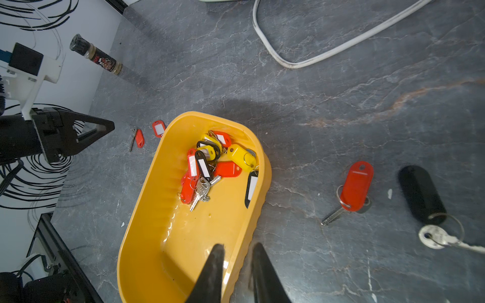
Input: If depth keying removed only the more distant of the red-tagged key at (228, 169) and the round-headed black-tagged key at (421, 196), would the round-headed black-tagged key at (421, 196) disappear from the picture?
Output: No
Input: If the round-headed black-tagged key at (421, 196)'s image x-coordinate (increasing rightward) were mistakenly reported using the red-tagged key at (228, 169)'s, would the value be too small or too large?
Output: Too small
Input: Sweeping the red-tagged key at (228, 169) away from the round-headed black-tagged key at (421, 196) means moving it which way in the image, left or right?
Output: Left
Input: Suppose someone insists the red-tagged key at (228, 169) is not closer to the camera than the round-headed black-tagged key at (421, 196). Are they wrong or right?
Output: Right
